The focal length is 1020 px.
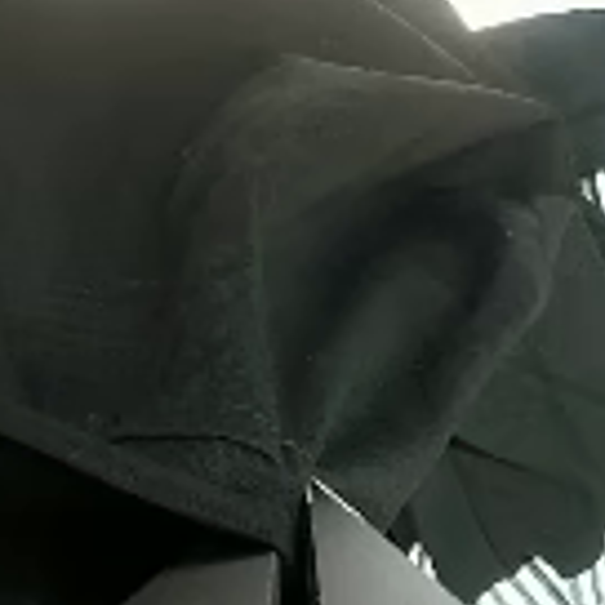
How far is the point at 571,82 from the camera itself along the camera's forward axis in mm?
415

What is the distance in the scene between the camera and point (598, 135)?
42.0 cm

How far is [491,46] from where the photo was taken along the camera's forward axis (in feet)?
1.337

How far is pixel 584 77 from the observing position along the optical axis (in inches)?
16.39

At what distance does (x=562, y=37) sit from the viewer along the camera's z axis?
1.358ft

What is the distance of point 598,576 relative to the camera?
0.438 metres

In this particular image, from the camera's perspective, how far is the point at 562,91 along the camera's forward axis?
415 millimetres

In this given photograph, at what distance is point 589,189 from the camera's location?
0.423m

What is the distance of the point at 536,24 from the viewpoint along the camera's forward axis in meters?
0.414
